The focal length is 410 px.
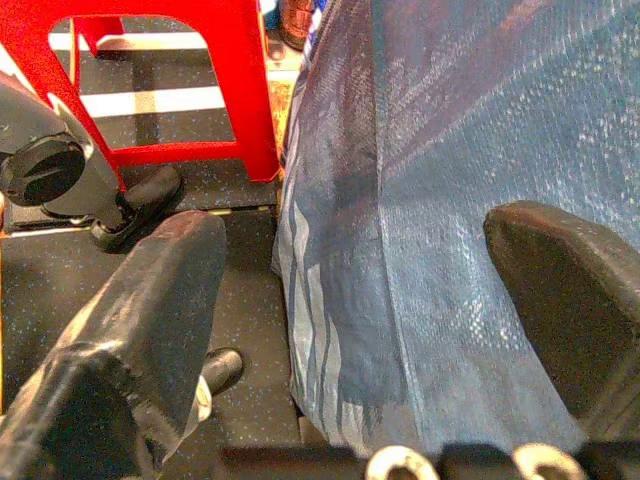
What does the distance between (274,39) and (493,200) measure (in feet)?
3.372

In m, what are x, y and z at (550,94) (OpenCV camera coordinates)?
(0.090, -0.056, 0.160)

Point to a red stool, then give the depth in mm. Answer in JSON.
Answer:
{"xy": [179, 90], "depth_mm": 828}

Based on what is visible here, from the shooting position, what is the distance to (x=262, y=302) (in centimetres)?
75.5

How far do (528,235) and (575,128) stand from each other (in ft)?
0.320

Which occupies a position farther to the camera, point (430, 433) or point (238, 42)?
point (238, 42)

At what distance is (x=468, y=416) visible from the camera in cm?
22.4

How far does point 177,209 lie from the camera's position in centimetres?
78.1

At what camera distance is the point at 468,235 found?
21.2cm

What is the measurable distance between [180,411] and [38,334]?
0.806 meters

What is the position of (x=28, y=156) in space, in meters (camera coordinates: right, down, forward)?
(-0.272, -0.072, 0.367)

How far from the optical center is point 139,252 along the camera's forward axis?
0.232 ft

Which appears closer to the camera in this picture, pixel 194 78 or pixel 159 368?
pixel 159 368

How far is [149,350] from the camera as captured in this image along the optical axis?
5.9 centimetres

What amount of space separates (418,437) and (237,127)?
504 mm

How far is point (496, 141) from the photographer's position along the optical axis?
18.6 cm

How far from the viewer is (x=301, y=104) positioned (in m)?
0.506

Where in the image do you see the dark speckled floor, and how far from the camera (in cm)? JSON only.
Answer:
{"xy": [250, 300], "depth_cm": 75.5}

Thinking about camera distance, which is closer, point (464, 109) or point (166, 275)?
point (166, 275)
